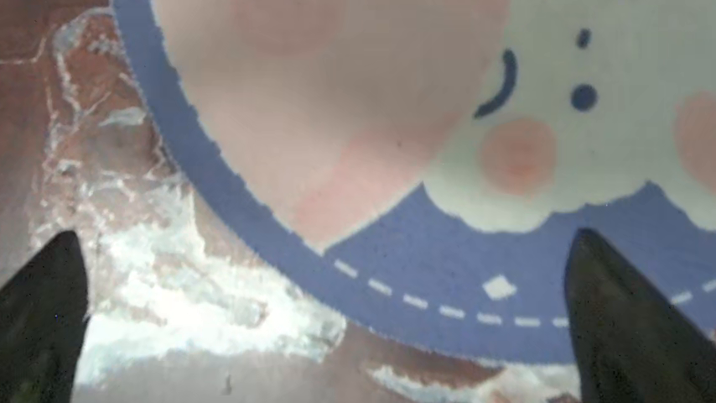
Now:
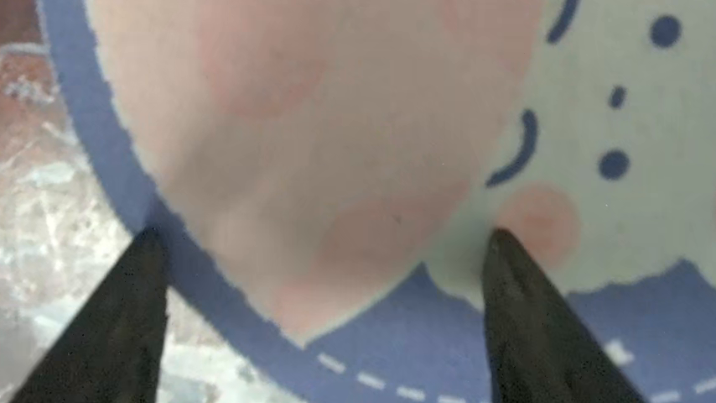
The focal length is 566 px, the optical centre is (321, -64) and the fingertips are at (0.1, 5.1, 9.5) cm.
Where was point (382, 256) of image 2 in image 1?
[386, 176]
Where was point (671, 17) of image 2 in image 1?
out of view
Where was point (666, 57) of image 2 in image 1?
[623, 3]
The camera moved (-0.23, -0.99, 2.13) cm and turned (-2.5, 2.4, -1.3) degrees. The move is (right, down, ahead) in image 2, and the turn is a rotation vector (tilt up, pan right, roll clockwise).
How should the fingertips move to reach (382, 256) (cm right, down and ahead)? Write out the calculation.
In image 1: (386, 176)
Lens distortion: small
With the camera's turn undone = (386, 176) rotated by (2.5, -2.4, 1.3) degrees = (356, 148)
Parallax in y = 148 − 256 = -108 px
Pixels from centre = 148 − (-64) = 212 px
Depth = (focal length × move down − pixels from centre × move ahead) ÷ parallax = (566 × (-0.99) − 212 × 2.13) ÷ (-108) = (-560.34 − 451.56) ÷ (-108) = -1011.9 ÷ (-108) = 9.4 cm
Right of the camera ≈ 1.0 cm
Down from the camera ≈ 4.9 cm
Offset = (right, down, depth) − fingertips = (1.0, 4.9, 9.4) − (0.1, 5.1, 9.5) = (0.9, -0.2, -0.1) cm
Between the fingers? yes
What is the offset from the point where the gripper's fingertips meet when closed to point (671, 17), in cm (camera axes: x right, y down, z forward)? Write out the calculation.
In image 1: out of view, so can't triangulate
Estimated depth ≈ 9.2 cm
Right of the camera = (x − centre x) × depth ÷ focal length = (671 − 321) × 9.2 ÷ 566 = 5.7 cm
Down from the camera = (y − centre y) × depth ÷ focal length = (17 − (-64)) × 9.2 ÷ 566 = 1.3 cm
Offset = (right, down, depth) − fingertips = (5.7, 1.3, 9.2) − (0.1, 5.1, 9.5) = (5.6, -3.8, -0.3) cm
Between the fingers? no
